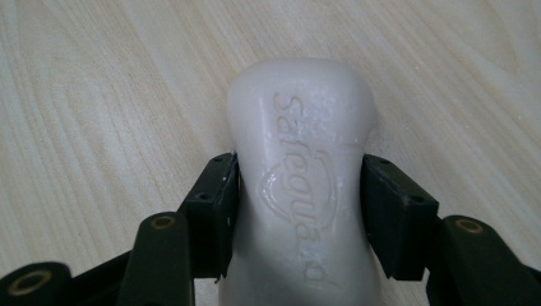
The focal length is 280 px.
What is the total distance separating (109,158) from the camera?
11.3 cm

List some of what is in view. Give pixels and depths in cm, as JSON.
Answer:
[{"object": "soap bar", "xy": [300, 185], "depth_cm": 7.2}]

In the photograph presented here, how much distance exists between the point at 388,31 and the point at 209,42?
79 millimetres

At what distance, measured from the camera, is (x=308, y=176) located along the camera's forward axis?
0.072 meters

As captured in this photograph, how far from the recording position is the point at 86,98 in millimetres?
117

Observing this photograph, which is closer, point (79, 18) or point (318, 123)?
point (318, 123)

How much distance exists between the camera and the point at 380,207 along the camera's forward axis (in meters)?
0.075

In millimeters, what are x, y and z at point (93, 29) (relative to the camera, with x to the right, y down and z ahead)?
(-78, -55, 122)

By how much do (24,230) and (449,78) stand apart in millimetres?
186

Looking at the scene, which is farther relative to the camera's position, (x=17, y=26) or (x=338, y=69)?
(x=17, y=26)

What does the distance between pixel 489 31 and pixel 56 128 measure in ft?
0.629

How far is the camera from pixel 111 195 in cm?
11.1

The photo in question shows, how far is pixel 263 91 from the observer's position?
7.7 cm

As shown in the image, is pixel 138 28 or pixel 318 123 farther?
pixel 138 28

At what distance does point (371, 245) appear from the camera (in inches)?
3.14

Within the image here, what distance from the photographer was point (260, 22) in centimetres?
12.3

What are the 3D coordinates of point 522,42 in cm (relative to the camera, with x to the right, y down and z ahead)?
(11.1, -4.9, 12.1)

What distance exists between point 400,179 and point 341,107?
2.5 centimetres
